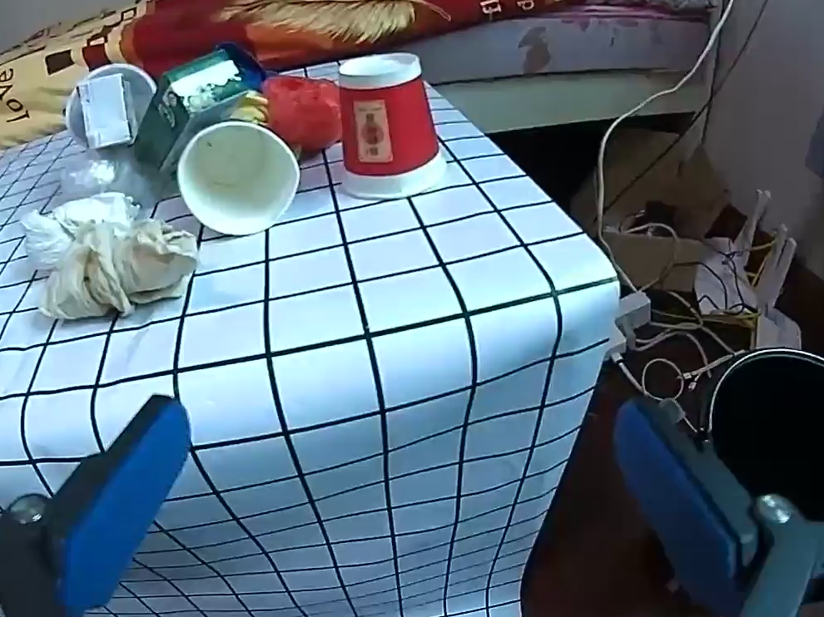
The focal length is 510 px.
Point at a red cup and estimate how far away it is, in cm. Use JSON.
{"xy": [391, 146], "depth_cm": 30.9}
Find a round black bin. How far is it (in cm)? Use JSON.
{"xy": [797, 432], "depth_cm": 43.0}
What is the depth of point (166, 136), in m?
0.333
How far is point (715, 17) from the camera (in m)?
0.811
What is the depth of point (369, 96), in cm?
29.5
